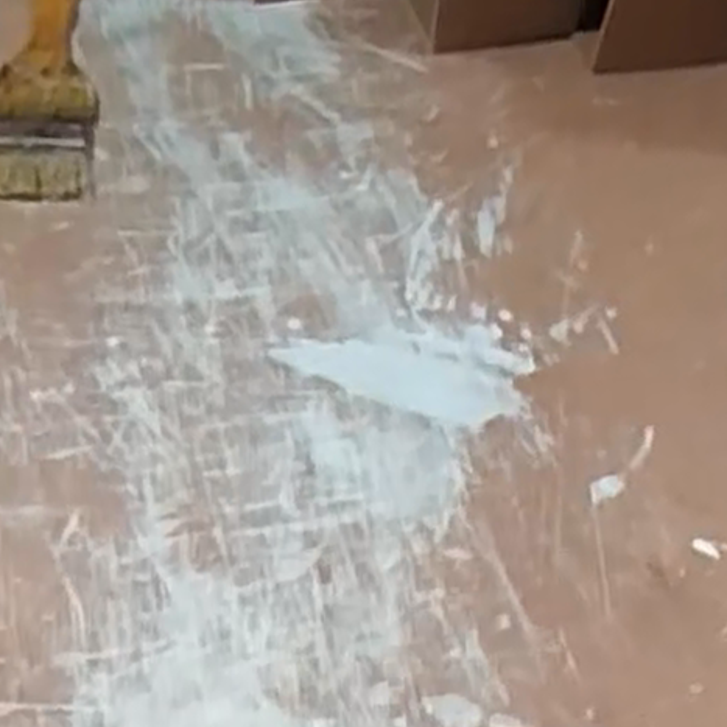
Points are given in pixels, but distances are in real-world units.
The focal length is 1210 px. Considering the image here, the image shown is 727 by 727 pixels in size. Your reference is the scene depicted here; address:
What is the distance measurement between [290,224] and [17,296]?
0.172 metres

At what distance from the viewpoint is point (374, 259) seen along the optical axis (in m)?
0.736

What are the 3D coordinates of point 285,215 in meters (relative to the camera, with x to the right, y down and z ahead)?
(-0.049, -0.090, 0.754)

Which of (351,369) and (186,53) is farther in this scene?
(186,53)

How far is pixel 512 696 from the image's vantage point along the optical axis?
1.833 feet

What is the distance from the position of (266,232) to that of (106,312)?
117 millimetres

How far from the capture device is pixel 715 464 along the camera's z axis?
666 mm

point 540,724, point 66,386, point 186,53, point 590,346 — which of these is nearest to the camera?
point 540,724

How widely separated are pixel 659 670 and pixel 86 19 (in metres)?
0.595

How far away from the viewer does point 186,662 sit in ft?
1.805

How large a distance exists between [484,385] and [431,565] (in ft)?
0.420

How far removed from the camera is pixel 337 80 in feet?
2.762

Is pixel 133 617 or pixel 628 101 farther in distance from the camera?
pixel 628 101

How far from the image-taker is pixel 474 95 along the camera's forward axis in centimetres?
83.9

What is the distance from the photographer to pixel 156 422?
641mm

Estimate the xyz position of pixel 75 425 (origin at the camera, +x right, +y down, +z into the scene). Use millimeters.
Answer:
(-155, 33, 635)

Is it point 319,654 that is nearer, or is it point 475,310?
point 319,654

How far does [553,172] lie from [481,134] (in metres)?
0.054

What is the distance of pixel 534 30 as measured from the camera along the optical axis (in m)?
0.883

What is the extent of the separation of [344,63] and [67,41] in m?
0.190

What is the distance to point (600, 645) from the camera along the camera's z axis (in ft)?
1.907

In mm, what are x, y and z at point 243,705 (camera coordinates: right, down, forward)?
(-55, 157, 539)

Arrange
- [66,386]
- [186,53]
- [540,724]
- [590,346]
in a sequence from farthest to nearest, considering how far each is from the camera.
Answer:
1. [186,53]
2. [590,346]
3. [66,386]
4. [540,724]
